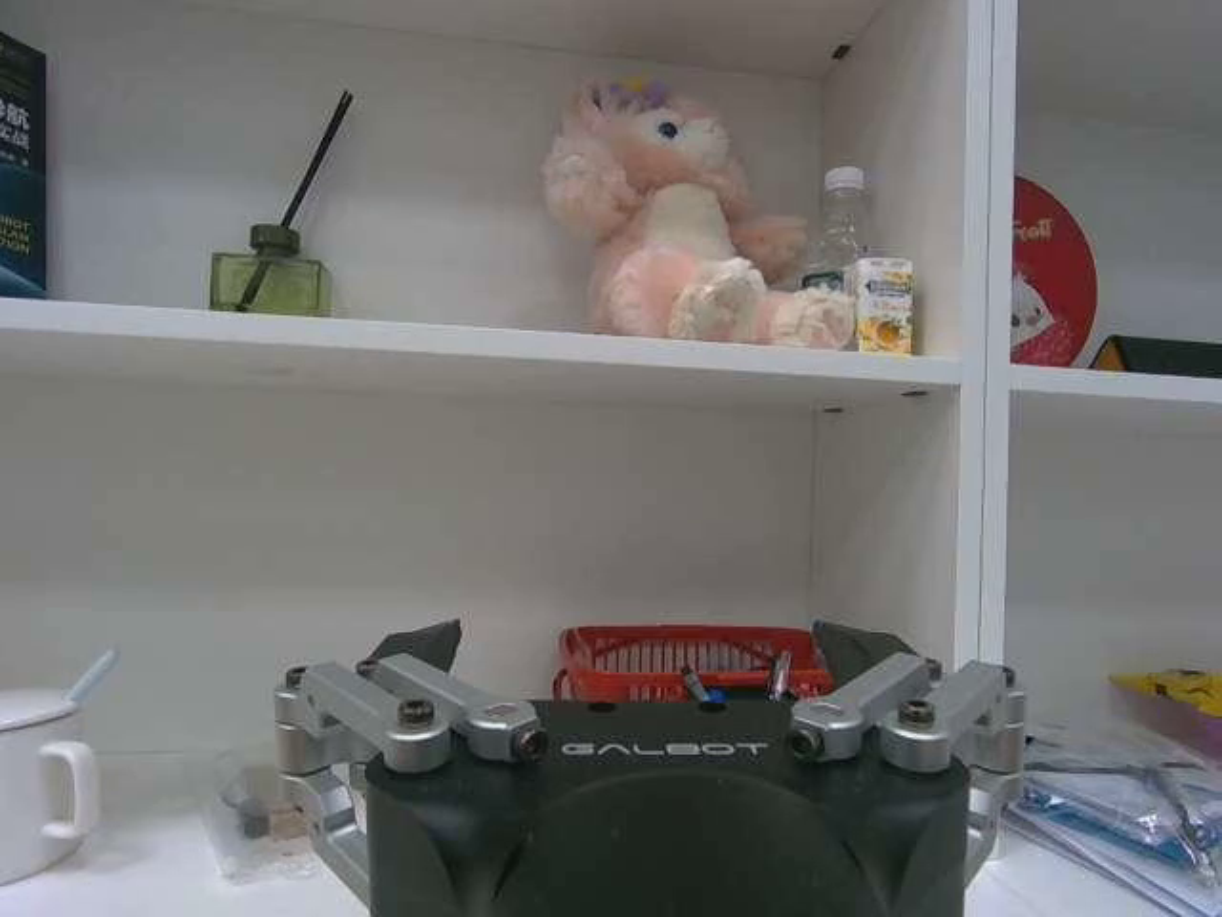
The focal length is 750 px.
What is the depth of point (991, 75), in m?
0.517
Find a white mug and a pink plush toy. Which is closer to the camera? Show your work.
White mug: at (48, 768), depth: about 44.7 cm
Pink plush toy: at (642, 176), depth: about 60.7 cm
Comparison: 44.7 < 60.7
Closer to the camera: white mug
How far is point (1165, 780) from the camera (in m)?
0.545
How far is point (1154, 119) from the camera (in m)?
0.798
